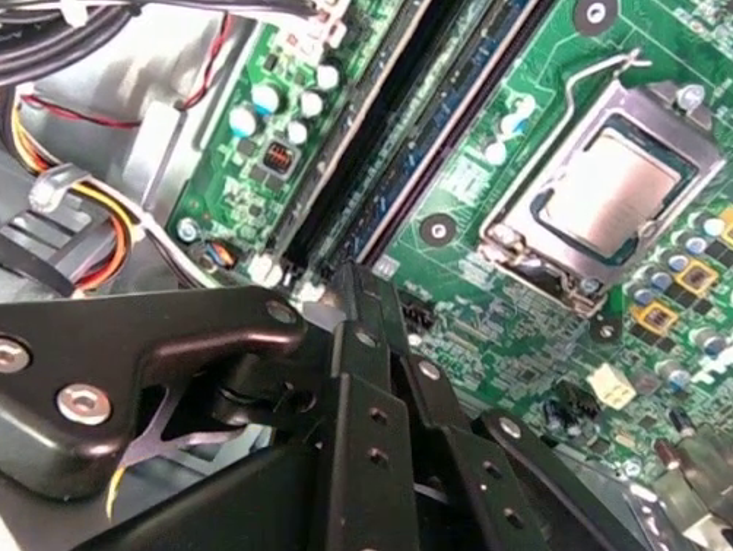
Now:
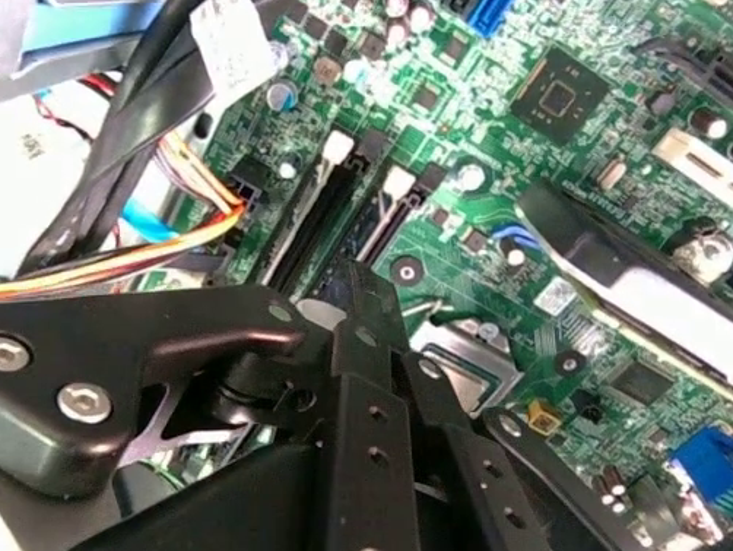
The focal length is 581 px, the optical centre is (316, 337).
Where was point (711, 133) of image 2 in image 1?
out of view
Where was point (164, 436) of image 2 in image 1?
on the gripper
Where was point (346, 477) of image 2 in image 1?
on the gripper
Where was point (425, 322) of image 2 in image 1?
[613, 82]
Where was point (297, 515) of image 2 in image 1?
on the gripper
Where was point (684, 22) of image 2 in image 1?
out of view
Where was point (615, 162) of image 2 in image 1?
out of view
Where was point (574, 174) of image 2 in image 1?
out of view
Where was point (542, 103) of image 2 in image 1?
out of view
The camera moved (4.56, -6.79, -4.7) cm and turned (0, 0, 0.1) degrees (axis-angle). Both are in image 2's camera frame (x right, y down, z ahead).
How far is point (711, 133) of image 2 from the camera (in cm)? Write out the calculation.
Same point in image 1: out of view, so can't triangulate
Depth ≈ 16.6 cm
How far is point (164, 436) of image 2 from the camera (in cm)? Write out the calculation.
Same point in image 1: it moves with the camera, so can't triangulate
Depth ≈ 10.5 cm
